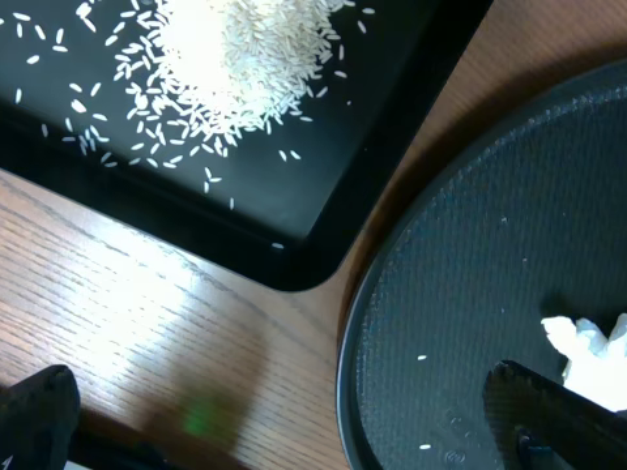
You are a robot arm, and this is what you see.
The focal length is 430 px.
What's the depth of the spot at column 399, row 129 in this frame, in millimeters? 207 millimeters
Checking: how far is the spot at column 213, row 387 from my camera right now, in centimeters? 26.1 centimeters
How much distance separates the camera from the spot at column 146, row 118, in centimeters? 20.6 centimeters
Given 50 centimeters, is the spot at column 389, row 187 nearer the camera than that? yes
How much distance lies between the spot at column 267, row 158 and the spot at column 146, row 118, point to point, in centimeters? 6.4 centimeters
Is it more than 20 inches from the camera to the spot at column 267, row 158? no
